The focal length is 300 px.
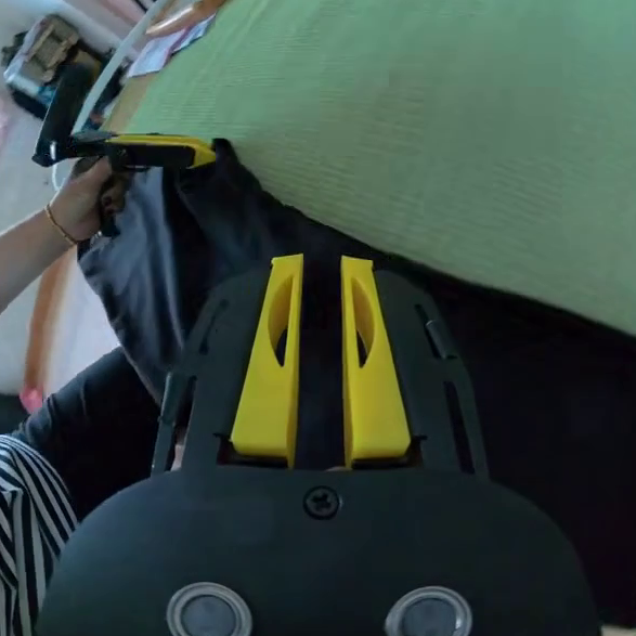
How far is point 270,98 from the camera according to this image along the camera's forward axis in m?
0.44

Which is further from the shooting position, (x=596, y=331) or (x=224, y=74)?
(x=224, y=74)

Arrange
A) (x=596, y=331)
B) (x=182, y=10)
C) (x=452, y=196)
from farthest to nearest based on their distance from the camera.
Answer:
(x=182, y=10)
(x=452, y=196)
(x=596, y=331)

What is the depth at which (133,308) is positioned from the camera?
50.3cm

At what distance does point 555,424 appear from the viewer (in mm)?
217

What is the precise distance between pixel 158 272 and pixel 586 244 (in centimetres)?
58.7

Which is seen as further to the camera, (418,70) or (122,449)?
(122,449)

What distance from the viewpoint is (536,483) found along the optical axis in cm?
21.5

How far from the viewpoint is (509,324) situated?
0.824 feet

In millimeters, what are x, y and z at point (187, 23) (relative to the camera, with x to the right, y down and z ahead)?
(-477, -1002, 680)

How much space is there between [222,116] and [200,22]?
0.65 m

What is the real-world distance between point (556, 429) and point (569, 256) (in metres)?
0.16

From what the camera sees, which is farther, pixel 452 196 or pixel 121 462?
pixel 121 462

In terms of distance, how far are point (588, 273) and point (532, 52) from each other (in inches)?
11.64

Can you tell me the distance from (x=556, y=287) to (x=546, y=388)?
93 mm

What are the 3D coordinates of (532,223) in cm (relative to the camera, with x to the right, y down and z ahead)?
(21.2, -8.5, 24.4)

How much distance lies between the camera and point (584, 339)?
0.704 feet

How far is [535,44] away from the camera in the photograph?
8.83 inches

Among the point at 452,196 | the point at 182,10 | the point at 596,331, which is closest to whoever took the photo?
the point at 596,331

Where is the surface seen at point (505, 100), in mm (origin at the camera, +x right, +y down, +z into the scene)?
(222, -246, 254)

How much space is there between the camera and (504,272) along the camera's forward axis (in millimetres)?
258

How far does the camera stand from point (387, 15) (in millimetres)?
336

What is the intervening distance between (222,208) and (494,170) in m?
0.35
